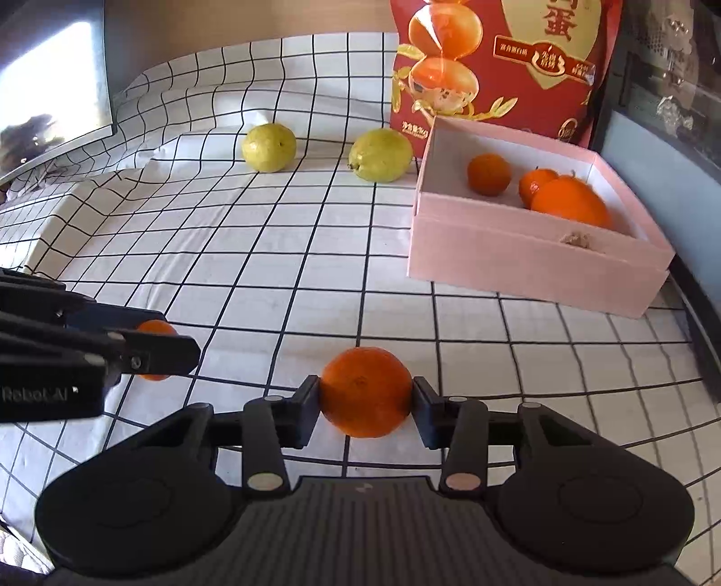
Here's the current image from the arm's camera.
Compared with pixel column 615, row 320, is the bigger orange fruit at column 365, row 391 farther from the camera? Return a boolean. false
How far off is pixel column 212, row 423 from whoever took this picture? 8.0 centimeters
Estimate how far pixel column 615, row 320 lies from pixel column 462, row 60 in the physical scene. 29.2 centimeters
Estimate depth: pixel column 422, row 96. 32.8 centimeters
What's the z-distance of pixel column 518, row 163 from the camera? 32.0 centimeters
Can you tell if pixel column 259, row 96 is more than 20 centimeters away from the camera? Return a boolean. true
